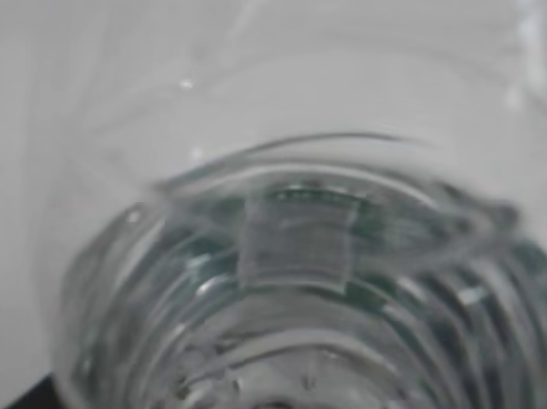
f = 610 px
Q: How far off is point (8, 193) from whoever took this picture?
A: 21.4 centimetres
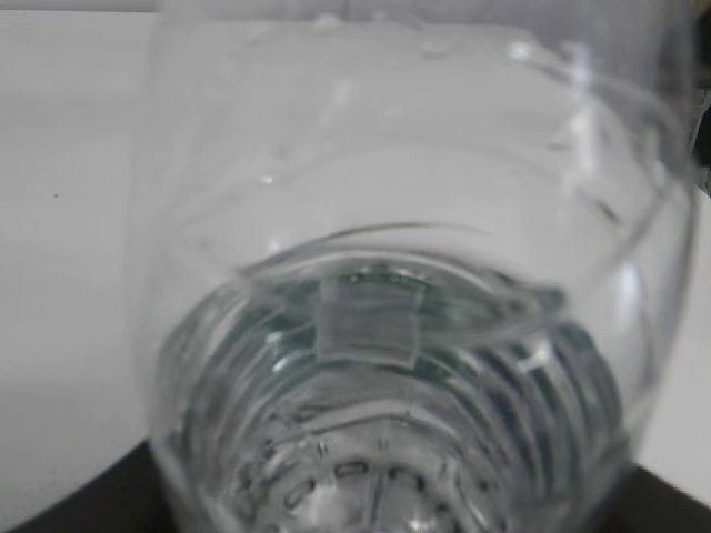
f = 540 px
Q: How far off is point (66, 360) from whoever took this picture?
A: 18.3 centimetres
